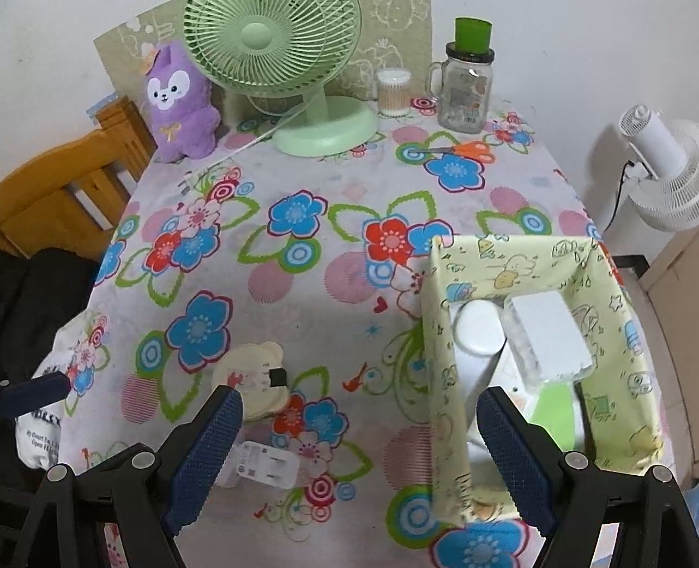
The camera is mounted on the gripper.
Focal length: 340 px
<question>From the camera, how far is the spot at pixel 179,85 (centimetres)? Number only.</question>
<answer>42.2</answer>
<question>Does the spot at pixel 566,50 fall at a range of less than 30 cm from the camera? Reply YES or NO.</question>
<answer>NO</answer>
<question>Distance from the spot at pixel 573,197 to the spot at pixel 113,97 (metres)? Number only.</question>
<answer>0.825</answer>
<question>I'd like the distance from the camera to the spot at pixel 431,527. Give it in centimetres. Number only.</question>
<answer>21.2</answer>
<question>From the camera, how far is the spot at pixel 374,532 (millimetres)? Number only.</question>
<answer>215</answer>
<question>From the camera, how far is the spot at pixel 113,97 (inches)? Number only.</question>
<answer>18.4</answer>
